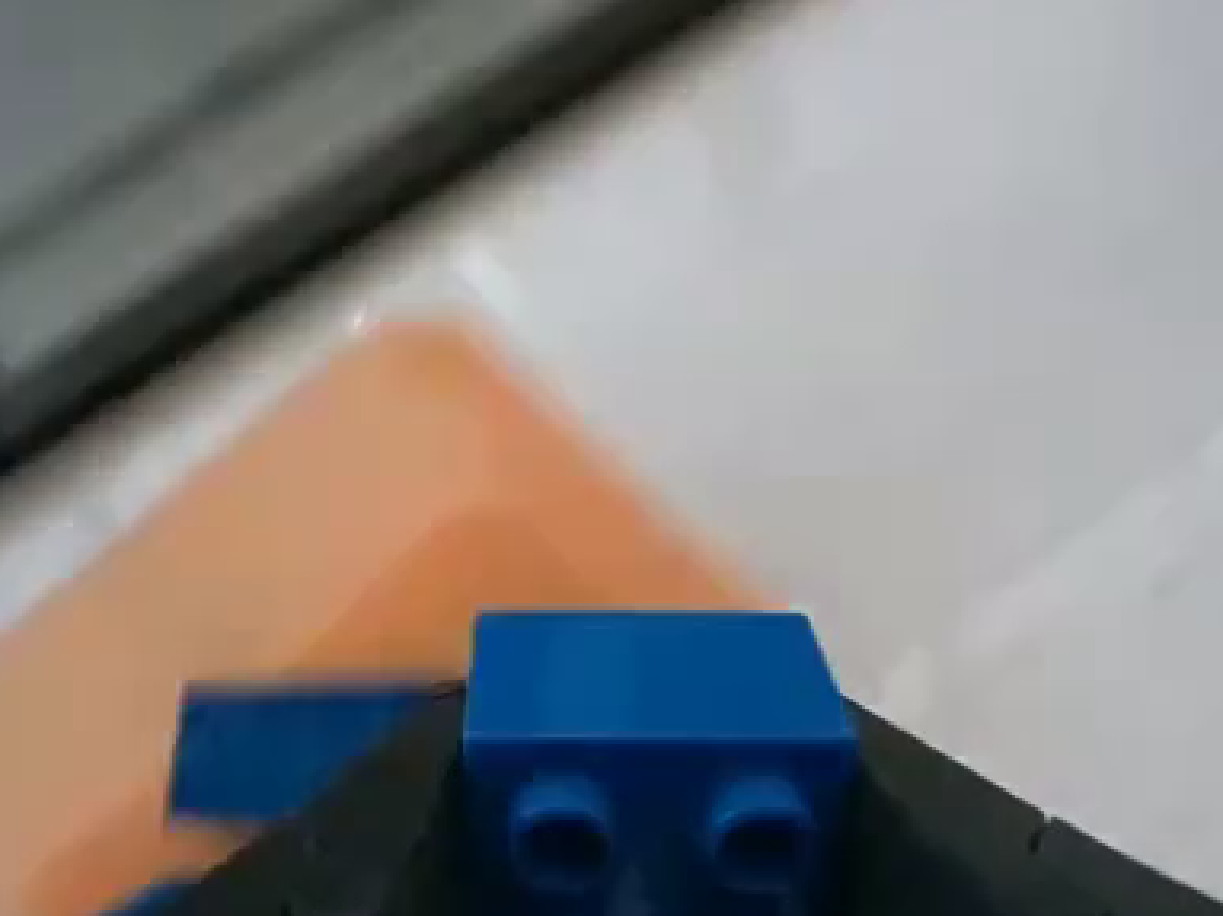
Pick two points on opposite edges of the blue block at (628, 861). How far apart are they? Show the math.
Actual size ≈ 2.8 cm
Edge pixels: (474, 861), (819, 861)
Size in pixels = 819 − 474 = 345 px
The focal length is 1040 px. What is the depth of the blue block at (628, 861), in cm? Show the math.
Distance from the camera = focal length × actual size ÷ size in pixels = 1040 × 2.8 ÷ 345 = 8.4 cm
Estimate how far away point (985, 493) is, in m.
0.255
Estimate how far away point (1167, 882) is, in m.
0.066
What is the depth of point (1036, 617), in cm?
24.1
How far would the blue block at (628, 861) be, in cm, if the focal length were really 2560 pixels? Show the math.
Distance from the camera = focal length × actual size ÷ size in pixels = 2560 × 2.8 ÷ 345 = 20.8 cm
